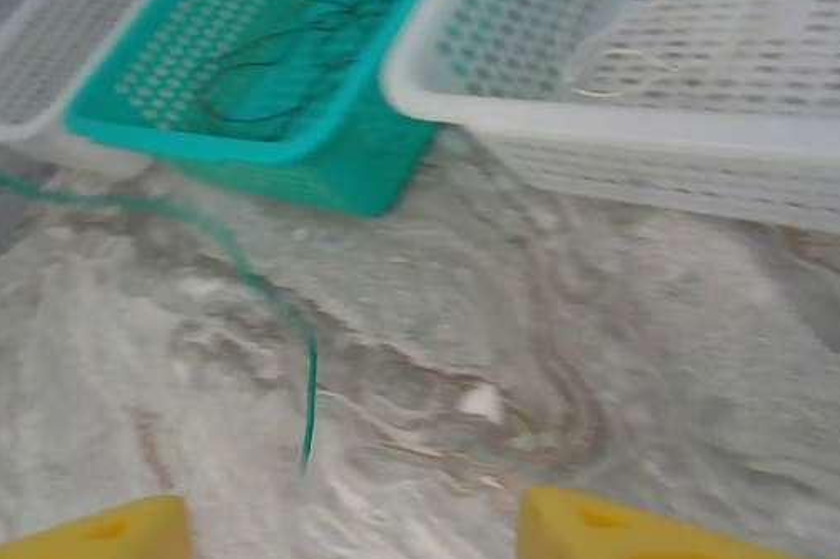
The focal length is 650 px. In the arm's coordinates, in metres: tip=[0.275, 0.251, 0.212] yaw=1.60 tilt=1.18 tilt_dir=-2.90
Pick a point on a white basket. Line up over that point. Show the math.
White basket: at (753, 125)
Going straight down, the gripper lands: below the picture
Error right in the picture ≈ 0.097 m
Error up in the picture ≈ 0.127 m
Picture right, in the arm's axes = (cos(yaw), sin(yaw)) = (cos(1.60), sin(1.60)) = (-0.029, 1.000)
Picture up, in the arm's axes = (-sin(yaw), cos(yaw)) = (-1.000, -0.029)
Move = error right × picture right + error up × picture up = 0.097 × (-0.029, 1.000) + 0.127 × (-1.000, -0.029) = (-0.130, 0.093) m
New position = tip + move = (0.275, 0.251) + (-0.130, 0.093) = (0.145, 0.344) m
Length of the move = √((-0.130)² + 0.093²) = 0.160 m
Lined up to begin with (within 0.02 m)? 0.160 ≥ 0.02, so no
